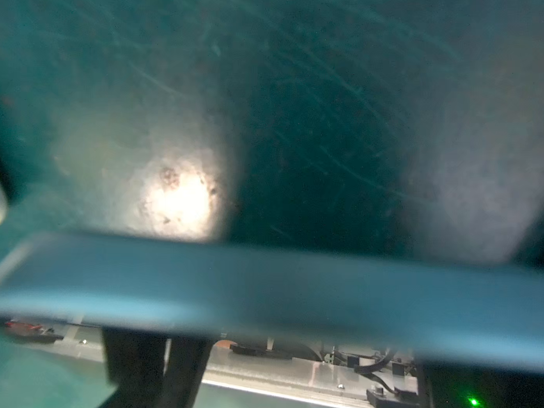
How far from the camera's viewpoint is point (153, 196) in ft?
0.259

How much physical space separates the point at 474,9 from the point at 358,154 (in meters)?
0.036

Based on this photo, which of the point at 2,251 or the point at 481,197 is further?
the point at 2,251

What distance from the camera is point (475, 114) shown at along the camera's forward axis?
5.7 centimetres

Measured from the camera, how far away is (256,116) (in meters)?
0.064

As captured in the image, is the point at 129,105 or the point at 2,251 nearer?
the point at 129,105

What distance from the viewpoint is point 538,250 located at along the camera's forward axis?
0.072m

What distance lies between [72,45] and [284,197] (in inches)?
2.36

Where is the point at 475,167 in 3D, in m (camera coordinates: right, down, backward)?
(0.053, -0.009, -0.063)

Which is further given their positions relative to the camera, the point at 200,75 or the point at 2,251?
the point at 2,251

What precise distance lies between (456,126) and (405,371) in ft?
0.303

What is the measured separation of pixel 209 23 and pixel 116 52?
0.023 m

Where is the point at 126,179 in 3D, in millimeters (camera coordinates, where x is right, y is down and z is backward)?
(-41, -7, -77)

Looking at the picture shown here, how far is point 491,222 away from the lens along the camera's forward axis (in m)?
0.070

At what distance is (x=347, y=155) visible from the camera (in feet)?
0.216

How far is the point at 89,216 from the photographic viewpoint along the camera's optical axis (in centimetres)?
8.5

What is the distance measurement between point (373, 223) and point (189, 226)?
5.5 centimetres

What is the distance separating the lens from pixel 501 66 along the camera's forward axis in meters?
0.052

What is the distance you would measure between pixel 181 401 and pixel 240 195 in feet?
0.207

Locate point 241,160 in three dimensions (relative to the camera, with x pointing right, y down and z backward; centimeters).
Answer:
(-0.8, -1.1, -7.0)

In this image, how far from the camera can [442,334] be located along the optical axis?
0.060 metres
